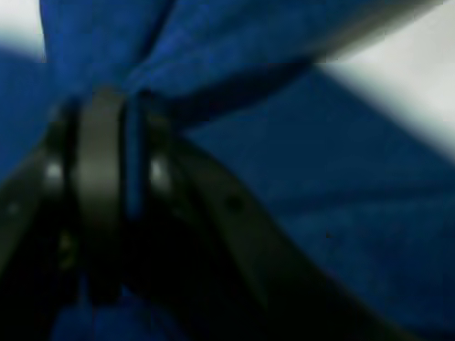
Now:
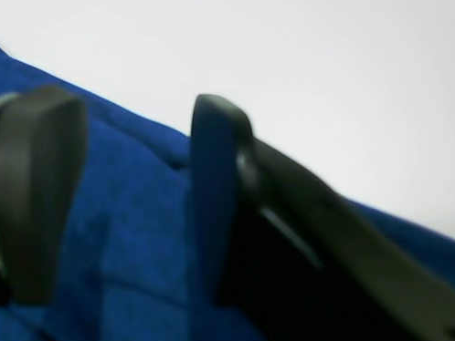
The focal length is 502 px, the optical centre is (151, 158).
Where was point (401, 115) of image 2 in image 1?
[435, 89]
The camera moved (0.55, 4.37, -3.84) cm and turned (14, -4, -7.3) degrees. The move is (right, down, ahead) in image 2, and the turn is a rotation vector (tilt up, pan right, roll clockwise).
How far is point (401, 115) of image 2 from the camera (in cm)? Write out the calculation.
In image 1: (435, 89)
Lens distortion: small
Without the rotation = (435, 89) rotated by (-14, 4, 7.3) degrees = (484, 253)
Disparity in y = 253 - 115 = 138 px
Pixels from centre = 253 - 158 = 95 px
Depth = (focal length × move down - pixels from centre × move ahead) / disparity = (502 × 4.37 - 95 × (-3.84)) / 138 = (2193.74 - (-364.8)) / 138 = 2558.54 / 138 = 18.5 cm
